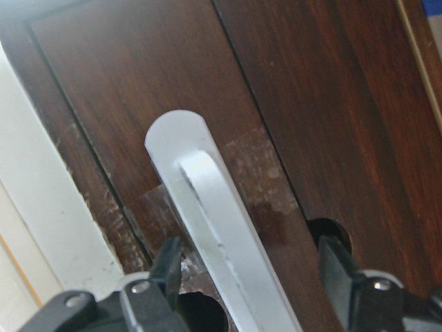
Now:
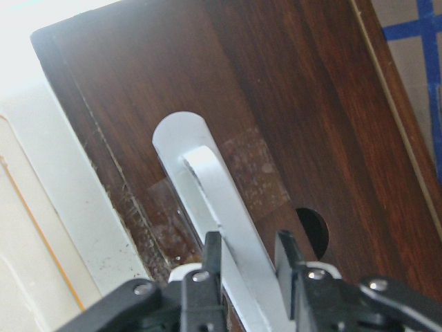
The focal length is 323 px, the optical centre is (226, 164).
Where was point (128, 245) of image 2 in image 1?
[113, 263]
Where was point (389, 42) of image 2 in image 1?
[430, 18]
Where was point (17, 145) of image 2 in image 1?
out of view
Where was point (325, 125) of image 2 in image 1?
[351, 119]
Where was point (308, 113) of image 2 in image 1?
[331, 103]
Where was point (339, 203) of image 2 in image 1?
[365, 212]
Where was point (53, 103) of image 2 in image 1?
[18, 92]
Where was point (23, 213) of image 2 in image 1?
out of view
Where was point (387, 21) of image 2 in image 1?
out of view
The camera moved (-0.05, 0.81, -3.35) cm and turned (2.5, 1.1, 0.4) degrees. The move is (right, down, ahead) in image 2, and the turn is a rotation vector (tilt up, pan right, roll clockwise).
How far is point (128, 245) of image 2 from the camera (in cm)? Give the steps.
In image 1: (113, 263)
Lens distortion: small
With the camera's turn undone = (113, 263) rotated by (-2.5, -1.1, -0.4) degrees = (105, 280)
Shift in y = 280 − 245 = 35 px
Pixels from centre = 280 − 164 = 116 px
Depth = (focal length × move down − pixels from centre × move ahead) ÷ shift = (323 × 0.81 − 116 × (-3.35)) ÷ 35 = (261.63 − (-388.6)) ÷ 35 = 650.23 ÷ 35 = 18.6 cm
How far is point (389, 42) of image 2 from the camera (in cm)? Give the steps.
In image 1: (430, 18)
Lens distortion: small
With the camera's turn undone = (430, 18) rotated by (-2.5, -1.1, -0.4) degrees = (417, 35)
Shift in x = 417 − 389 = 28 px
Pixels from centre = 417 − 226 = 191 px
Depth = (focal length × move right − pixels from centre × move ahead) ÷ shift = (323 × (-0.05) − 191 × (-3.35)) ÷ 28 = (-16.15 − (-639.85)) ÷ 28 = 623.7 ÷ 28 = 22.3 cm
